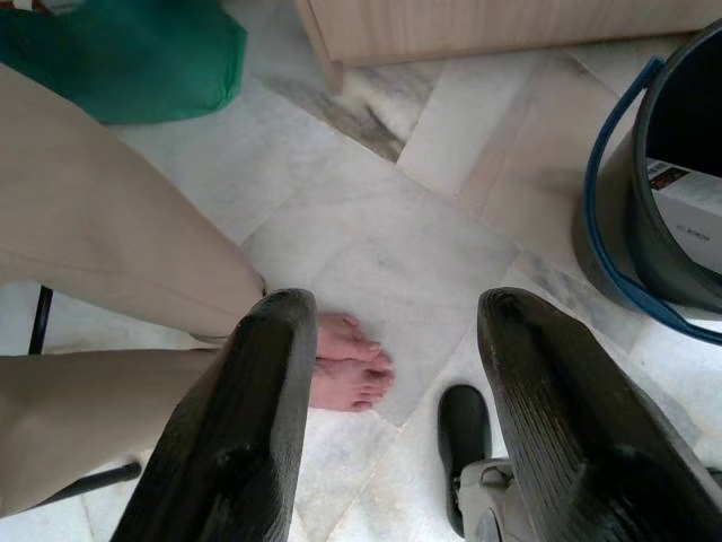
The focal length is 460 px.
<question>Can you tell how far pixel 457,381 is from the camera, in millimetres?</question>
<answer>651 millimetres</answer>
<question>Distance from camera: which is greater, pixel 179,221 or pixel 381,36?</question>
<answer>pixel 381,36</answer>
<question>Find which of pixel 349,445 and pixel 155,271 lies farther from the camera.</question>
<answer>pixel 349,445</answer>
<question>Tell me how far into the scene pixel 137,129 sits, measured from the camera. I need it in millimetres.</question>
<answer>810 millimetres</answer>
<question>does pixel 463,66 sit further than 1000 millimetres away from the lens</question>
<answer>nope</answer>
